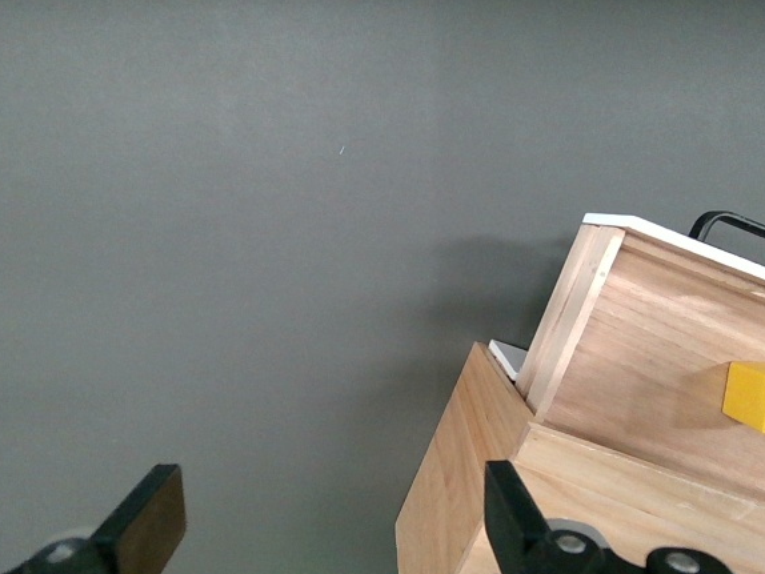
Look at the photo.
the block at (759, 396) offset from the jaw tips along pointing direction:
27.2 centimetres
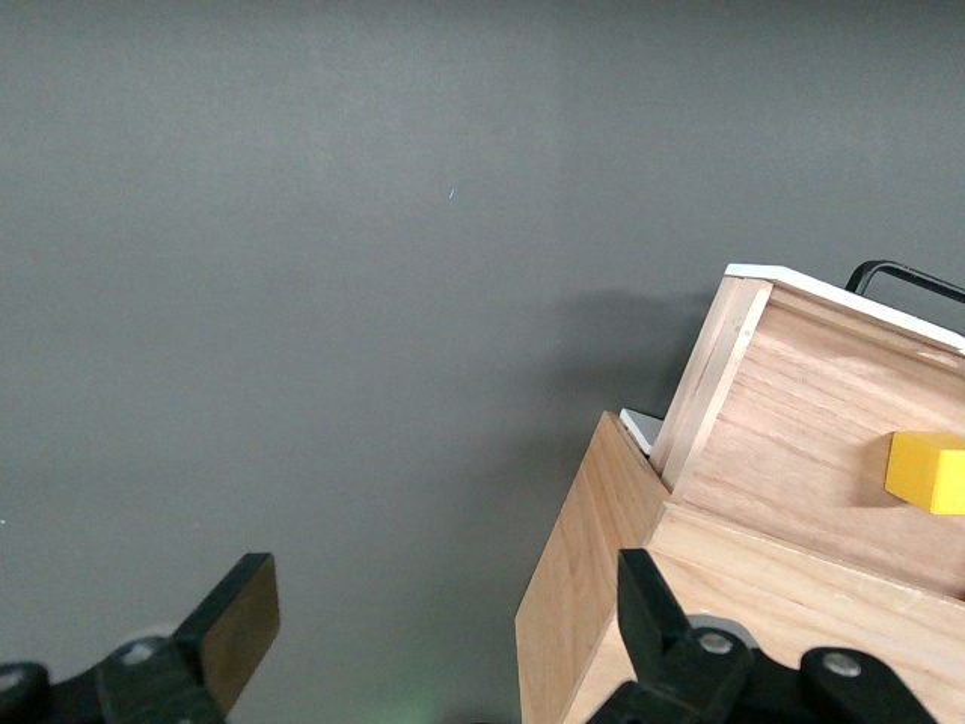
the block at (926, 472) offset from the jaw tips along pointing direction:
26.9 centimetres
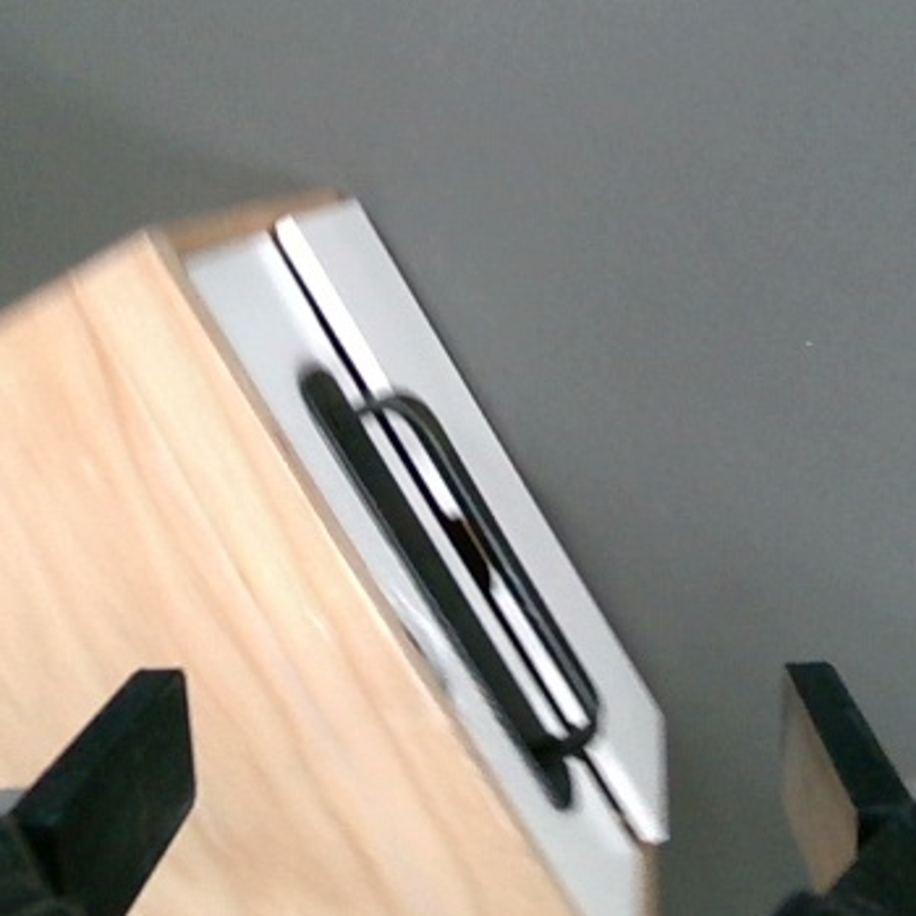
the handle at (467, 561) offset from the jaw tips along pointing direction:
25.2 centimetres
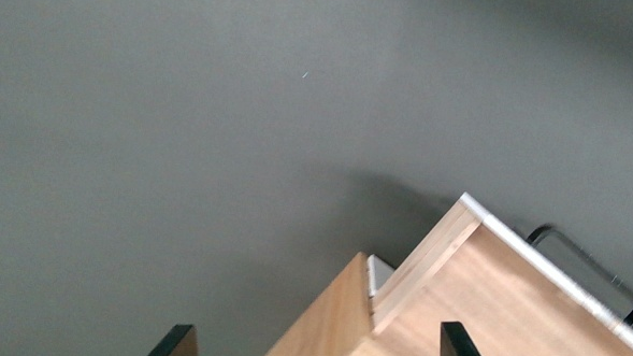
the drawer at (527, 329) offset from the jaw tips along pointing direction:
32.7 centimetres
